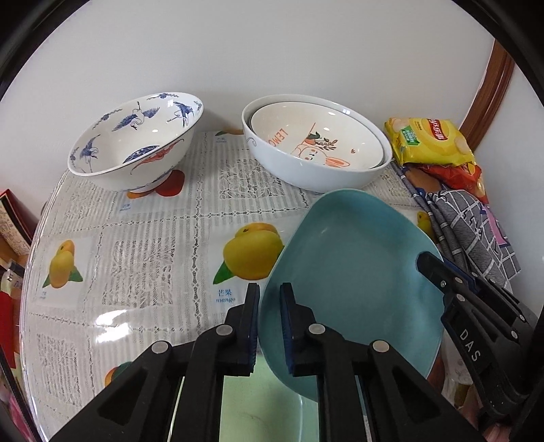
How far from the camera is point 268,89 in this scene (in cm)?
27.4

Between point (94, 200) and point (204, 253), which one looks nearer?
point (204, 253)

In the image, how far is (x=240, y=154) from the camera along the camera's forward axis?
27.9 cm

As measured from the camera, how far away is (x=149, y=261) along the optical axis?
0.182 metres

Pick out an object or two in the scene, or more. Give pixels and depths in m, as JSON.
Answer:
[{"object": "teal square plate", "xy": [353, 272], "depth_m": 0.150}, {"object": "blue-and-white crane bowl", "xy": [135, 143], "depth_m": 0.241}, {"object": "large pale blue bowl", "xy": [306, 169], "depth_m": 0.188}, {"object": "pale green plate", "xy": [265, 404], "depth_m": 0.125}]

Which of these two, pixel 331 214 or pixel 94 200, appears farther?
pixel 94 200

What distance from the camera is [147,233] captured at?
19.9cm

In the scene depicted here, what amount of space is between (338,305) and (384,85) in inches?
15.75

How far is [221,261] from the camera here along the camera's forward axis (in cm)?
18.6

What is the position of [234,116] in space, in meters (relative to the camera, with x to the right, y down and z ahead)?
(-0.056, -0.199, 0.303)

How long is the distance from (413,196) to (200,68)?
38.3 centimetres

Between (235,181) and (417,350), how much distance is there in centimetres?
25.9

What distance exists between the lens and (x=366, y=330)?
134 millimetres

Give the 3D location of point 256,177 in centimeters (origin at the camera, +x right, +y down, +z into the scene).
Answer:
(-1.6, -7.4, 25.6)

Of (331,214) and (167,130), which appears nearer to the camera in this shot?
(331,214)

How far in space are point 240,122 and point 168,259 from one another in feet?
0.826

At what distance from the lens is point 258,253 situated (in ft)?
0.632

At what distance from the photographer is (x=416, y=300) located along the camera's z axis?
5.56 inches
